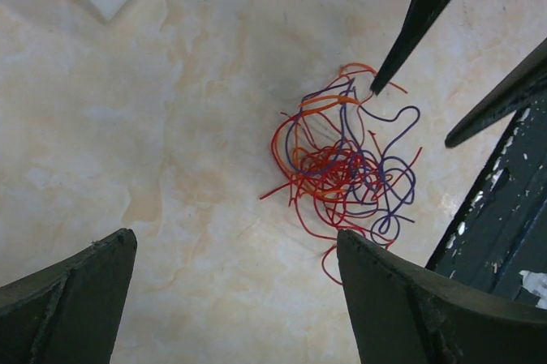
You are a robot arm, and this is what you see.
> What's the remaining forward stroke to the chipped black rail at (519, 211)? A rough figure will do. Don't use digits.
five inches
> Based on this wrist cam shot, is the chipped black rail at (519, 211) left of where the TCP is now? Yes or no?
no
